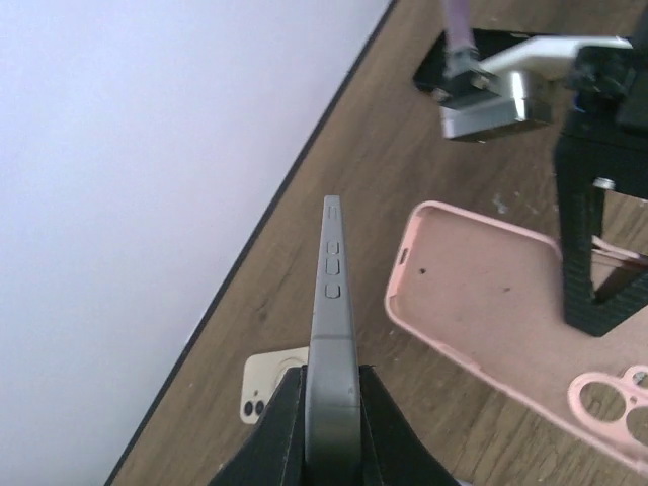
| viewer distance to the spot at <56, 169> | 0.410 m |
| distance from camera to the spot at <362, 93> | 0.525 m |
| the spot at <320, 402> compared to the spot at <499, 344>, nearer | The spot at <320, 402> |
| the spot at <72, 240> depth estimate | 0.448 m |
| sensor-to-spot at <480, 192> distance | 0.371 m |
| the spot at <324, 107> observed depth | 0.589 m |
